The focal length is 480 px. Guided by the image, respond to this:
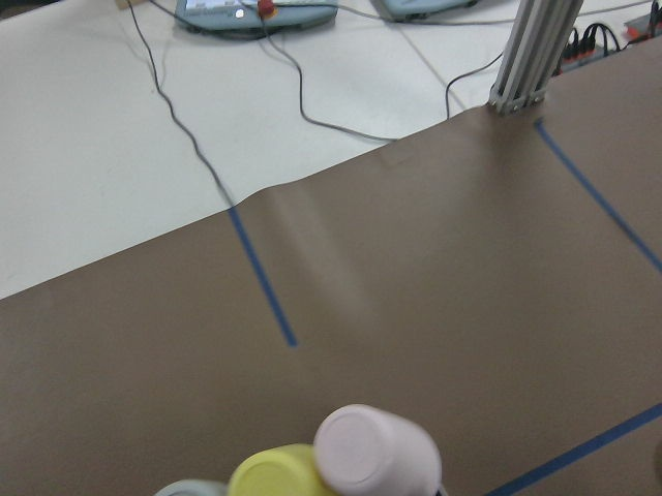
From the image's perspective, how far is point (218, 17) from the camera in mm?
857

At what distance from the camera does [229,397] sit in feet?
1.604

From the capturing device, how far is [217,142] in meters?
0.769

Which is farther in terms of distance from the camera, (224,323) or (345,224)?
(345,224)

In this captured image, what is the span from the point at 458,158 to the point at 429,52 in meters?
0.323

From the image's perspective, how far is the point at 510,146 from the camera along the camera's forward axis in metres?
0.601

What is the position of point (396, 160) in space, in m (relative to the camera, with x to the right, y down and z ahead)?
(0.081, -0.113, 0.602)

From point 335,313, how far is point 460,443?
177mm

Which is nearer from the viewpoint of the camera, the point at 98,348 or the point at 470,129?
the point at 98,348

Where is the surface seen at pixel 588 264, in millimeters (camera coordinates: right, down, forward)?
(281, 15, 527)

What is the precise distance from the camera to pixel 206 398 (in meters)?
0.490

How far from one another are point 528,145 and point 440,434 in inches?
14.43

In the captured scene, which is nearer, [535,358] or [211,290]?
[535,358]

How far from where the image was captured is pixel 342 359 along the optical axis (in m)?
0.498

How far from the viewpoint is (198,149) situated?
766mm

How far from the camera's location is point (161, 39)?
2.911 feet

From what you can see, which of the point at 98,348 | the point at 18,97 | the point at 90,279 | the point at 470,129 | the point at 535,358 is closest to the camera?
the point at 535,358

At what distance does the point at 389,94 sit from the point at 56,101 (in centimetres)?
57.5

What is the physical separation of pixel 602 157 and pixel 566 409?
1.024 feet

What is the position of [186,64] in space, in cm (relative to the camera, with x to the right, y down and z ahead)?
(-25.7, -33.1, 85.4)

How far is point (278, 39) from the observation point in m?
0.867

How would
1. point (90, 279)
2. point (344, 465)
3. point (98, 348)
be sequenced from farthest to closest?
point (90, 279), point (98, 348), point (344, 465)

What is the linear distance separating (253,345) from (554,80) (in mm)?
522
